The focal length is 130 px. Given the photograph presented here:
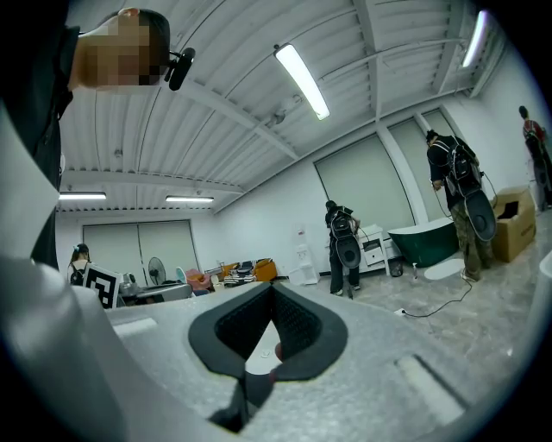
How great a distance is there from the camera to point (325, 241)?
267.3 centimetres

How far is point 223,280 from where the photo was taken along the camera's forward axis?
3680mm

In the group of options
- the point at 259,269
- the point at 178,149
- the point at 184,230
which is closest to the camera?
the point at 178,149

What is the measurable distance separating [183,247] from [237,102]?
4.279 meters

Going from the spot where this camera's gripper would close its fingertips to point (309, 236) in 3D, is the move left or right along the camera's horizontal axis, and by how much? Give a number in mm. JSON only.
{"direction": "right", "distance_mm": 845}

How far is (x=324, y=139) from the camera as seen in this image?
234.8 cm

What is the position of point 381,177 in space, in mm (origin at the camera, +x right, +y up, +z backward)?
(2181, 808, -2079)

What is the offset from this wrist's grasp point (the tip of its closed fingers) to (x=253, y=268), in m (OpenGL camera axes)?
(-0.543, -1.391, -3.477)

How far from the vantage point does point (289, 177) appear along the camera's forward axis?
3133mm

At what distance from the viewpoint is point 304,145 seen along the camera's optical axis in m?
2.589

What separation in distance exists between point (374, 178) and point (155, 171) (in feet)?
13.925

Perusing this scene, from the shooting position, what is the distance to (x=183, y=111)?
1.133m

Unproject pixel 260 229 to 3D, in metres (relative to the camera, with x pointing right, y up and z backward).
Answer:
(-0.348, -0.321, -3.673)

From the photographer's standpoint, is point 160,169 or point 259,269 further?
point 259,269

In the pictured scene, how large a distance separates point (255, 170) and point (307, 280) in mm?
2830

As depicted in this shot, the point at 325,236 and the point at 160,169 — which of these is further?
the point at 325,236

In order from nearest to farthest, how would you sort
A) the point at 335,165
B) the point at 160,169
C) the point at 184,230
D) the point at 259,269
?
the point at 160,169, the point at 335,165, the point at 259,269, the point at 184,230

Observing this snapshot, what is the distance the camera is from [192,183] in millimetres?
2603

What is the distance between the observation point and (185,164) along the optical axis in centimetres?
207.3

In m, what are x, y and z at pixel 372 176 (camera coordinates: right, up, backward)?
(2.018, 0.836, -2.181)

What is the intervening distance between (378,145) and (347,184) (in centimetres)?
109.3

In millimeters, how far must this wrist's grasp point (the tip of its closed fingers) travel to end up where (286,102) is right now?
1835

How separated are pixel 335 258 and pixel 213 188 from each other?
118.84 inches

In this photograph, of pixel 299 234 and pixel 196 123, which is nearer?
pixel 196 123

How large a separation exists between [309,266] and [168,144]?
128.68 inches

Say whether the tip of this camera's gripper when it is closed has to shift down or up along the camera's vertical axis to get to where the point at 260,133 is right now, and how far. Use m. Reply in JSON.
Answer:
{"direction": "up", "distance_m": 1.325}

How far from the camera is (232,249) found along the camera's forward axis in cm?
436.2
